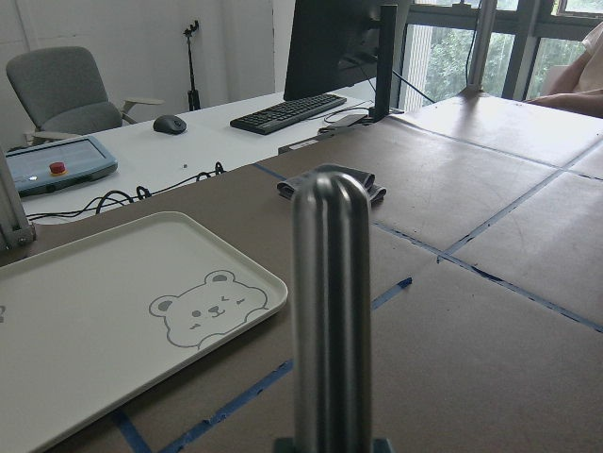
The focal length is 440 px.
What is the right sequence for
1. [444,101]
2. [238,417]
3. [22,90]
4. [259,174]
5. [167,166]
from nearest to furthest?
[238,417]
[259,174]
[167,166]
[444,101]
[22,90]

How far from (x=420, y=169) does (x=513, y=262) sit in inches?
11.67

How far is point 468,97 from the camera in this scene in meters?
1.227

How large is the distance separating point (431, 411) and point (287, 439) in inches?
11.21

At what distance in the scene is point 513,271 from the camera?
51.8 cm

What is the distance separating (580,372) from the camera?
387 mm

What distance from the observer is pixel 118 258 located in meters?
0.541

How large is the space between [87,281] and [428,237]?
0.425 m

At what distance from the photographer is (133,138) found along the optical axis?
126.1 centimetres

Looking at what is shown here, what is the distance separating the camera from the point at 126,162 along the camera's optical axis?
1.101 metres

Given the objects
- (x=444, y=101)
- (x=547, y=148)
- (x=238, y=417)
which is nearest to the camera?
(x=238, y=417)

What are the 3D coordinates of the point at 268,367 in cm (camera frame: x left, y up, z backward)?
(3.0, -12.4, -39.3)

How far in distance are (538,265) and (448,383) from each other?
9.37 inches

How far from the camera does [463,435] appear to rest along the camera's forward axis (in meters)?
0.334

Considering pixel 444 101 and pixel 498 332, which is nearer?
pixel 498 332

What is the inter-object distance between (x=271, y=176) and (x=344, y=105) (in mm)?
902

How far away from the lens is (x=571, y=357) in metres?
0.403

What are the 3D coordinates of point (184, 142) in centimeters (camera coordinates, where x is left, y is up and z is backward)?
(33.2, 24.5, -123.7)

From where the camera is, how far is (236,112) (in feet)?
4.892

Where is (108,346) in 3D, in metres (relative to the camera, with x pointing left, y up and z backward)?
(0.182, -0.111, -0.412)

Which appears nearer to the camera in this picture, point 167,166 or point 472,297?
point 472,297

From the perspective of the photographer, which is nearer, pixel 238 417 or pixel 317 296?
pixel 317 296

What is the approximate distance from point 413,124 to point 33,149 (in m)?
0.934
